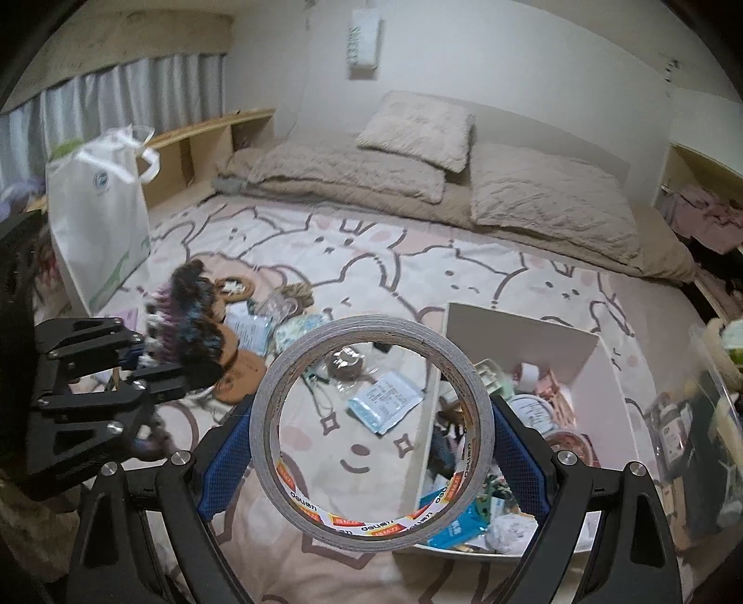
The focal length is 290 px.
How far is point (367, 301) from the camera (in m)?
0.55
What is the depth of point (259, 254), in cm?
66.4
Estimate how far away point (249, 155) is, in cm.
90.6
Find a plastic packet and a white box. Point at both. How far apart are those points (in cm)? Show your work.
Plastic packet: pixel (383, 402), depth ~ 37.7 cm
White box: pixel (511, 325), depth ~ 37.9 cm
Offset across the image ~ 21.2 cm
Depth offset = 37.9 - 37.7 = 0.2 cm
Total distance = sqrt(offset across the image**2 + depth offset**2) = sqrt(21.2**2 + 0.2**2) = 21.2 cm
